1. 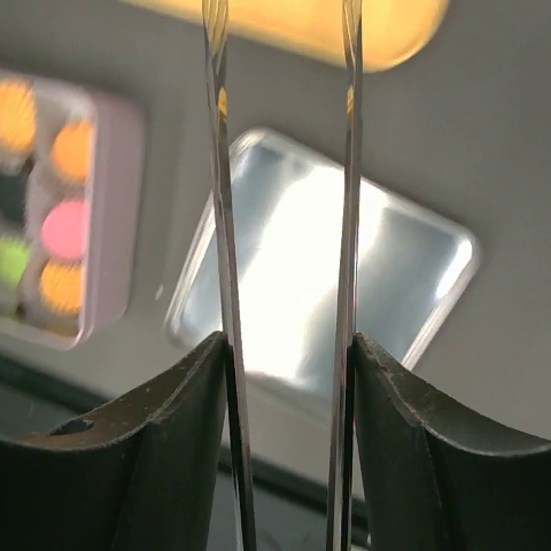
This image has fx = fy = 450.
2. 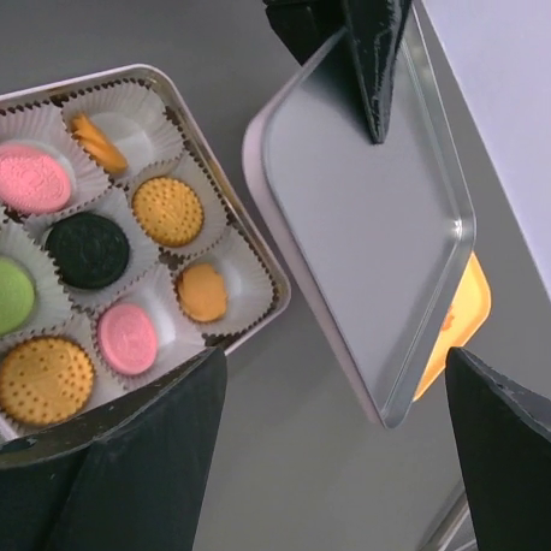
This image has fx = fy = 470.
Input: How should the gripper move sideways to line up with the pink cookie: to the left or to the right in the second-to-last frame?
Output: Left
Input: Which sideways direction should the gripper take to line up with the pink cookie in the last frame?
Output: Left
